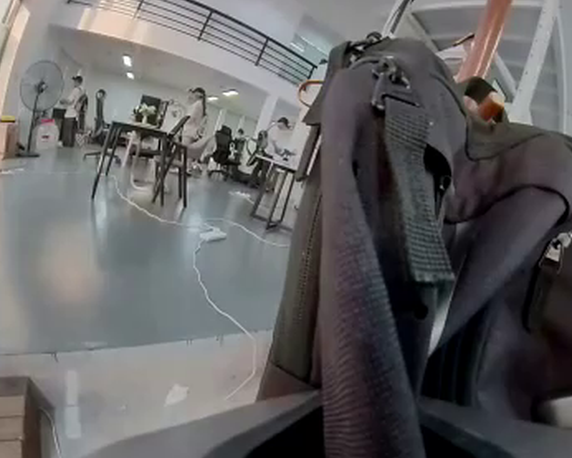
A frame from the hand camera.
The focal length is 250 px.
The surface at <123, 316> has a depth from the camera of 41.1 inches.
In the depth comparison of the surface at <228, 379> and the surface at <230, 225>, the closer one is the surface at <228, 379>.
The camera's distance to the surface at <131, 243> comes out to 68.2 inches.
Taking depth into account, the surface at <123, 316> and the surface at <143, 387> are 12.8 inches apart.
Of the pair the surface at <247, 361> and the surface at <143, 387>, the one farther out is the surface at <247, 361>.
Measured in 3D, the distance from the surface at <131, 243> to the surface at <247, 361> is 47.7 inches.
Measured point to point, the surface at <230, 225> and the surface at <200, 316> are 60.7 inches apart.
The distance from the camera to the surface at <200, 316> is 46.7 inches.
